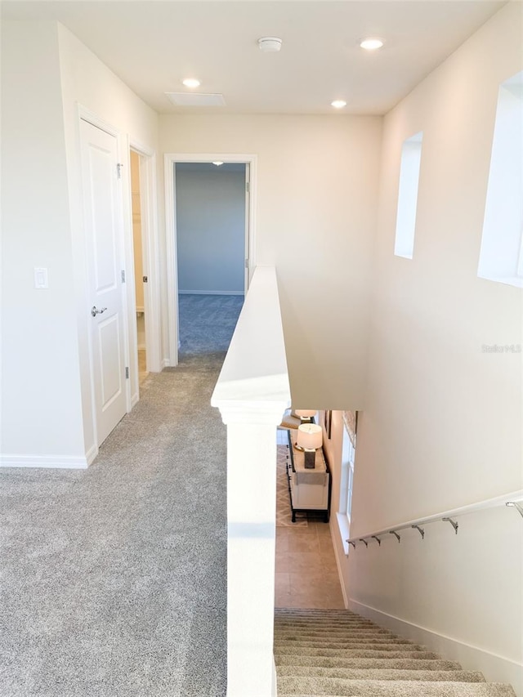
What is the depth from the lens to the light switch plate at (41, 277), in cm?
275.4
